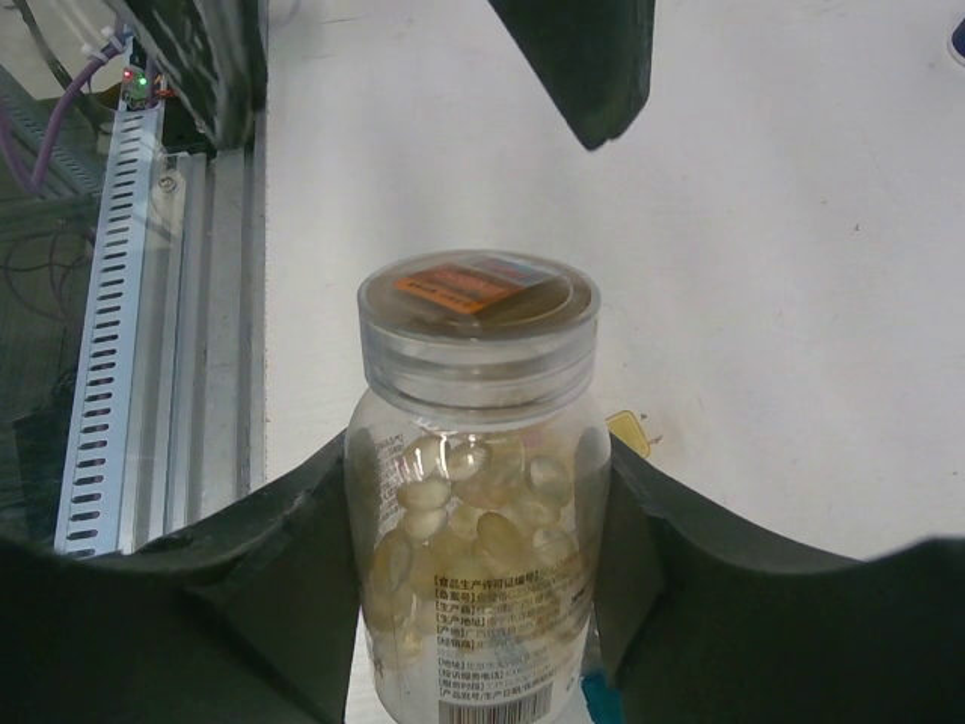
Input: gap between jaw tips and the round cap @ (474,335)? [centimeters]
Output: It measures 7.1 cm.
